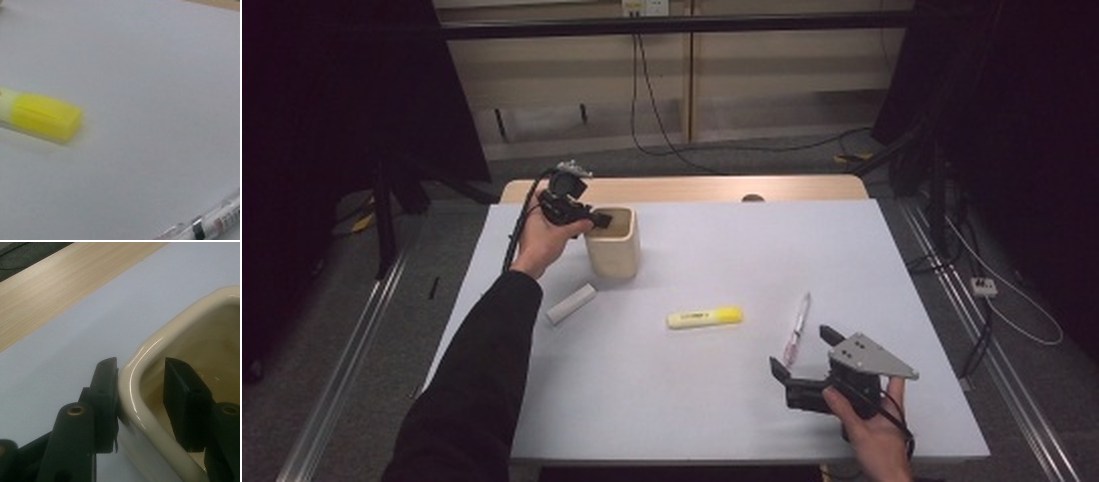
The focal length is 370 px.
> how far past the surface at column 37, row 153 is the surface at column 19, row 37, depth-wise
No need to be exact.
About 5 in
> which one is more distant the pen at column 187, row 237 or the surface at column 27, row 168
The surface at column 27, row 168
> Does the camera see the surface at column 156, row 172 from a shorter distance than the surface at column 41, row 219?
Nope
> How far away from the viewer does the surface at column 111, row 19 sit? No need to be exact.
About 15 in
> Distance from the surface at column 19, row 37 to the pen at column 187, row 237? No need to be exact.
About 10 in
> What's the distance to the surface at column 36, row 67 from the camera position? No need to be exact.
About 11 in
